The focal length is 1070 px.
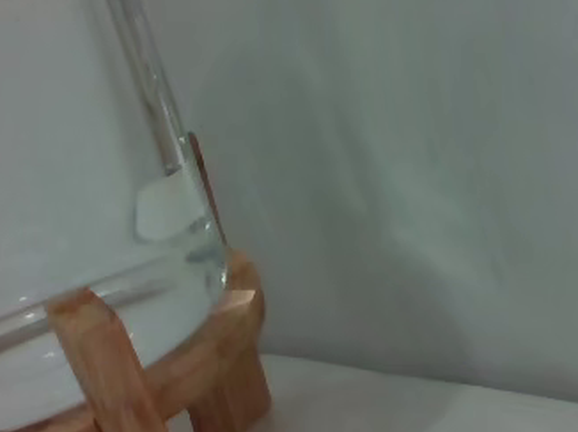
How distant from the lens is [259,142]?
0.51 meters

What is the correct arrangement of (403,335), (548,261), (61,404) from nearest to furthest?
(61,404), (548,261), (403,335)

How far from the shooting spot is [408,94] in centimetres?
44.0

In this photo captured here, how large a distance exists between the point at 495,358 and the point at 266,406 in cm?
11.3

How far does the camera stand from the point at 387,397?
49.6 centimetres

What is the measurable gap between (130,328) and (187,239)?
0.118 feet

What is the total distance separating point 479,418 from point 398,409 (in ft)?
0.14

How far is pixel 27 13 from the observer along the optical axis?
0.32 metres

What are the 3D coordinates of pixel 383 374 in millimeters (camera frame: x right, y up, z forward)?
(46, -77, 518)

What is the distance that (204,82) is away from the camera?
1.672 ft

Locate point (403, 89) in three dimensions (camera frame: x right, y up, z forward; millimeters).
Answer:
(47, 52, 440)

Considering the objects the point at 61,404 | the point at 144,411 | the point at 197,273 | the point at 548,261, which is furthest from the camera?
the point at 548,261

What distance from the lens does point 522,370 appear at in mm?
470

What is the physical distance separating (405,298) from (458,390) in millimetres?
49

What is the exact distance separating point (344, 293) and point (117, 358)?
221 mm

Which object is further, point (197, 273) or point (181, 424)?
point (181, 424)

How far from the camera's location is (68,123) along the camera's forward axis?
0.33 metres

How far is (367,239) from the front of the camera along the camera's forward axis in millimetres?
491

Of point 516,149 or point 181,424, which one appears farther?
point 181,424

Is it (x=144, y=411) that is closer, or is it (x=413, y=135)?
(x=144, y=411)

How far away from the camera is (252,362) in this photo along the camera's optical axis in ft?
1.64

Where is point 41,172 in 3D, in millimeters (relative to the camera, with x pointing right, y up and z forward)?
(-75, 13, 333)

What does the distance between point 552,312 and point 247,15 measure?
0.18 metres
